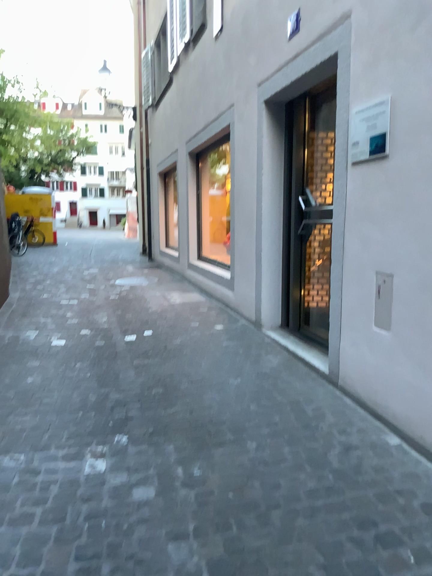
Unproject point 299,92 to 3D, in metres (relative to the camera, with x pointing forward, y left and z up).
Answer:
(3.73, -0.66, 1.47)

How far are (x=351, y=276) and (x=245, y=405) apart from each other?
1.01 meters

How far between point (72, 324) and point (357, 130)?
346cm

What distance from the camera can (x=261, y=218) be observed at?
440 centimetres

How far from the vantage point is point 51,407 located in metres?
2.96

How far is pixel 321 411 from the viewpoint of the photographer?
9.28 ft

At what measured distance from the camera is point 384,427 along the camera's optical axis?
8.54 ft

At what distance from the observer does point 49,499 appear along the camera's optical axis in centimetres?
206

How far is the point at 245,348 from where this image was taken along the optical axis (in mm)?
4094

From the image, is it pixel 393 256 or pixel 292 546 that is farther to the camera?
pixel 393 256

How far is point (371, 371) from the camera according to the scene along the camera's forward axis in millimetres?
2713

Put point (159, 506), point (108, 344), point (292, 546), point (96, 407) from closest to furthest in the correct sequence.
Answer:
point (292, 546)
point (159, 506)
point (96, 407)
point (108, 344)

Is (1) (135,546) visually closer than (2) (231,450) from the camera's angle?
Yes

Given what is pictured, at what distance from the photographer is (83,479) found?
221cm

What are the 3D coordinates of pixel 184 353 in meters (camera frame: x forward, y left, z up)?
(4.03, 0.26, -0.60)

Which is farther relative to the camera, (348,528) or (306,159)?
(306,159)

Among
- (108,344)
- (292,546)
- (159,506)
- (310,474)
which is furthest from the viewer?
(108,344)

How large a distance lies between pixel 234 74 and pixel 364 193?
8.58 feet

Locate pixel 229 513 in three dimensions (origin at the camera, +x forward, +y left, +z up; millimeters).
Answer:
(1961, -59, -947)

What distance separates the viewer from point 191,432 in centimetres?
264

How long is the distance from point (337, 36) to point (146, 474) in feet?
8.98

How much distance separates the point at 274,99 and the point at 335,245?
5.94 feet

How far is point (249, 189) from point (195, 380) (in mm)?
1961
